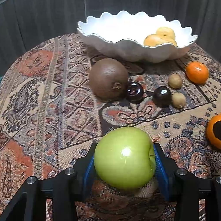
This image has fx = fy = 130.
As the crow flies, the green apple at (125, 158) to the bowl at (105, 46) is 19.6 cm.
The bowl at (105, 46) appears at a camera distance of 21.5 cm.
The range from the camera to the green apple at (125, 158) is 8.1 cm.
